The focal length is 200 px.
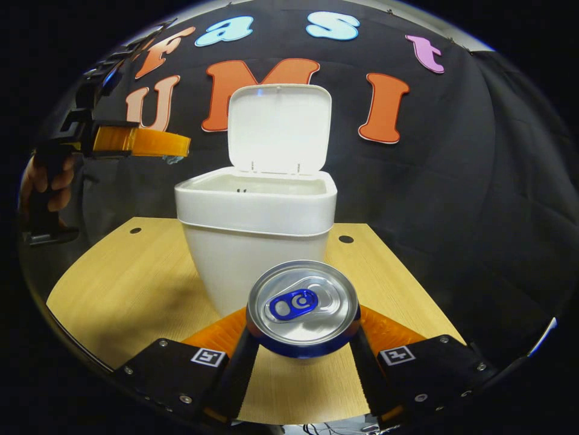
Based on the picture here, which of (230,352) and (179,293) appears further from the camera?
(179,293)

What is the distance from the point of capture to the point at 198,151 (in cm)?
57.2

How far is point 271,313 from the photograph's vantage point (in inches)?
3.66

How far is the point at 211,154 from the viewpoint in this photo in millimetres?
581

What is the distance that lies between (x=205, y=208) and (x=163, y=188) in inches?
25.31

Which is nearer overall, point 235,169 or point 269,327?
point 269,327

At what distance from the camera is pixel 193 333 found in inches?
10.78

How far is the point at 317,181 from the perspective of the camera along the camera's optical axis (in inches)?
12.92

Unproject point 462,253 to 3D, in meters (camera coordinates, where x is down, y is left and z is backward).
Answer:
(0.171, -0.750, -0.570)

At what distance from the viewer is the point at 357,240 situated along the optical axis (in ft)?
2.10

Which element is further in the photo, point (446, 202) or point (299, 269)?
point (446, 202)

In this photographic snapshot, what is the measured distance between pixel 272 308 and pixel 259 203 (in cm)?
11.7

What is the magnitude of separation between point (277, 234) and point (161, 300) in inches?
14.78

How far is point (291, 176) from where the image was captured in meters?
0.35

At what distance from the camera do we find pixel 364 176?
0.61 meters

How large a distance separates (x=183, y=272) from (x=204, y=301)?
0.14m

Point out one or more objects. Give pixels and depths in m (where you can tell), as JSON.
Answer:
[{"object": "blue aluminium pop can", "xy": [303, 308], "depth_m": 0.092}, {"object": "wooden counter", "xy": [112, 290]}]

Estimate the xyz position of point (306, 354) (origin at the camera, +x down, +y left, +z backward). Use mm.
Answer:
(80, -7, -76)
